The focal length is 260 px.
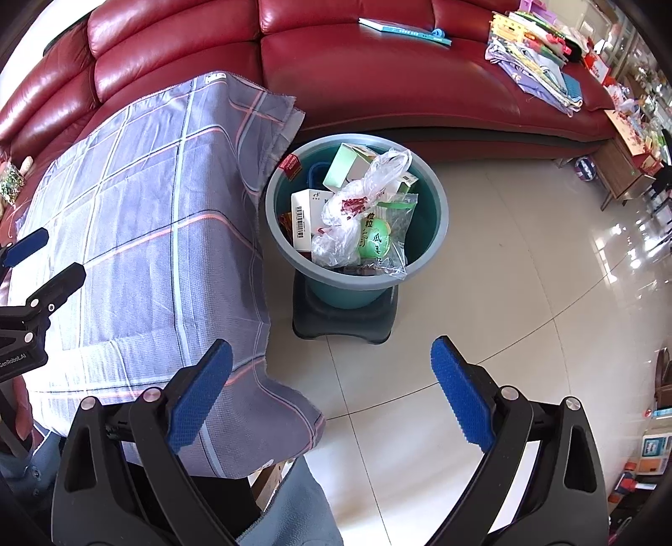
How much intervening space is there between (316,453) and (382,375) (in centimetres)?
28.6

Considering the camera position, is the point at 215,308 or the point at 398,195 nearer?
the point at 215,308

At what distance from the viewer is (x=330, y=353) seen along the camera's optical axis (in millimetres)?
664

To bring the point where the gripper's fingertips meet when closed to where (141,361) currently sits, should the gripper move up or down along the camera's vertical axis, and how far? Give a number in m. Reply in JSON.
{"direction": "down", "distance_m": 0.051}

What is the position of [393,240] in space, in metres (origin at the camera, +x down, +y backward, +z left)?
(-0.034, -0.279, -0.068)

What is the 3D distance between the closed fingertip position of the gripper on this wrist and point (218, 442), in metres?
0.15

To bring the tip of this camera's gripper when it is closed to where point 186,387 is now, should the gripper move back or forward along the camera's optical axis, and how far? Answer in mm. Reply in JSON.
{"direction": "back", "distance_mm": 59}

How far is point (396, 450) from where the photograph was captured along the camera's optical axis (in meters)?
0.57

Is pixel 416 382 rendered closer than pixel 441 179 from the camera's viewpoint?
Yes

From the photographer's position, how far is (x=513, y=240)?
0.79 metres

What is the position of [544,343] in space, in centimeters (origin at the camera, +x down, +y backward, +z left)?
(25.8, -65.9, -75.3)

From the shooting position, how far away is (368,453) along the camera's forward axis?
1.862ft

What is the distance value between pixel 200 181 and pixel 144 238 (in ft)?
0.30

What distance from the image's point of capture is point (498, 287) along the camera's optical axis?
0.73 meters

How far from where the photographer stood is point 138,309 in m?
0.21

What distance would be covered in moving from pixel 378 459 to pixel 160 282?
678 mm

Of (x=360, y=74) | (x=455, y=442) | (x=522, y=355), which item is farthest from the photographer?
(x=522, y=355)

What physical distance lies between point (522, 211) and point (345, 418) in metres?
1.01

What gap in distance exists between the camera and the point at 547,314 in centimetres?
69.5

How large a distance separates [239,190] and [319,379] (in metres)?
0.51

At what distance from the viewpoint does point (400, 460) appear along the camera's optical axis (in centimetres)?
55.9

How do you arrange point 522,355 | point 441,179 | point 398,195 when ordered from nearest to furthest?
1. point 398,195
2. point 522,355
3. point 441,179

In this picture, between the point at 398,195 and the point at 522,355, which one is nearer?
the point at 398,195

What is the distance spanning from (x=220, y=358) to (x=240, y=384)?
149mm

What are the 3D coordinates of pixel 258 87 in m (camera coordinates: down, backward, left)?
(-0.374, -0.417, 0.150)

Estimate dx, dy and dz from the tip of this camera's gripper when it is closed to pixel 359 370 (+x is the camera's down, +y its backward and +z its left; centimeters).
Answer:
(22.8, -52.1, -7.2)

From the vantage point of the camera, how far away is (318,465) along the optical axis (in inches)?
21.86
